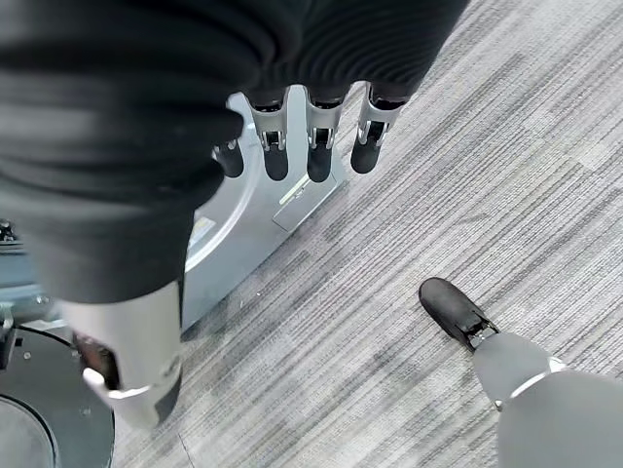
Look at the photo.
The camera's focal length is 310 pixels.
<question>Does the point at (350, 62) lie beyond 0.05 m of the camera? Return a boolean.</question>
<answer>True</answer>
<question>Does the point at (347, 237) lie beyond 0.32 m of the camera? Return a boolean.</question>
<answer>True</answer>
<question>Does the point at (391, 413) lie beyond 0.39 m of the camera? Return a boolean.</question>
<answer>True</answer>
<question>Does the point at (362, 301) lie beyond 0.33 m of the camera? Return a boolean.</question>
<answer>True</answer>
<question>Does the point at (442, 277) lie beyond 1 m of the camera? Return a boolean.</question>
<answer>False</answer>
